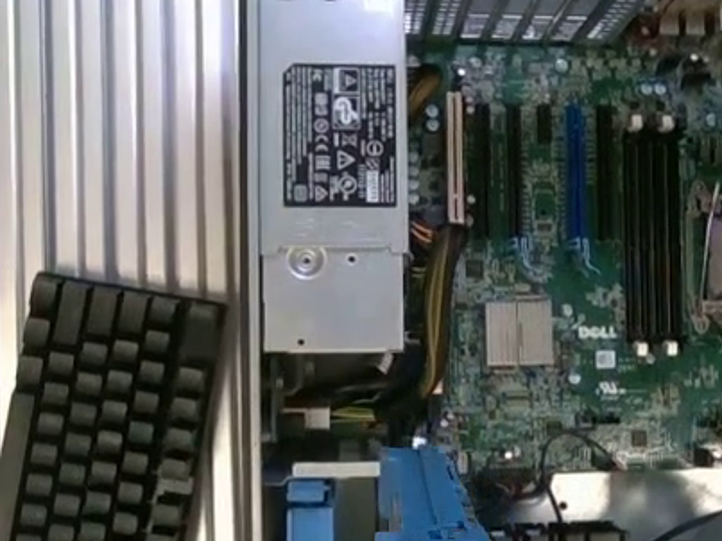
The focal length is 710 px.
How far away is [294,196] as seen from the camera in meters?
0.320

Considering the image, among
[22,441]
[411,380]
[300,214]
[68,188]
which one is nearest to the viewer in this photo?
[300,214]

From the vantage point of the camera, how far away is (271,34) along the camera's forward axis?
1.072 feet

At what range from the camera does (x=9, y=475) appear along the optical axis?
0.435m

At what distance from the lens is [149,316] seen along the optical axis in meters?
0.447

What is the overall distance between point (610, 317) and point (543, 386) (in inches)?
2.53

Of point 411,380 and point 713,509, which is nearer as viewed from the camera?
point 411,380

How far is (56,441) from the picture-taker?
0.437 metres

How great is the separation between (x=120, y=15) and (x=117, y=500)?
1.059 ft

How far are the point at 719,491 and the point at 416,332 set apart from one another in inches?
10.00

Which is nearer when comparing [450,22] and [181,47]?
[450,22]

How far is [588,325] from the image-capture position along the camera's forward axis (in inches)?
18.32

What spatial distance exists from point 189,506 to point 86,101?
0.279 metres

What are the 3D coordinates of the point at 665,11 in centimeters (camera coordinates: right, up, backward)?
(20.1, 17.0, -47.3)

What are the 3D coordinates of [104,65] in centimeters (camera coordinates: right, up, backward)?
(-17.3, 13.8, -49.7)

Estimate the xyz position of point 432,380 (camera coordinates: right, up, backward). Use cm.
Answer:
(4.0, -6.1, -38.7)

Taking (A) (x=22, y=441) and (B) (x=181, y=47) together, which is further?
(B) (x=181, y=47)

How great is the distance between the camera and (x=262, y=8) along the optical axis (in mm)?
328

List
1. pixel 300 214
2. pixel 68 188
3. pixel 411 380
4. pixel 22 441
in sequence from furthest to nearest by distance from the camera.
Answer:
pixel 68 188, pixel 22 441, pixel 411 380, pixel 300 214

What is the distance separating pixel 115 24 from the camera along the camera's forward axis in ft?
1.637

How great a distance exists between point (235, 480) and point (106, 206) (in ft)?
0.667

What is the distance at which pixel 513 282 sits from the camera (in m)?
0.467

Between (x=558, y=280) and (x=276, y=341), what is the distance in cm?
23.0
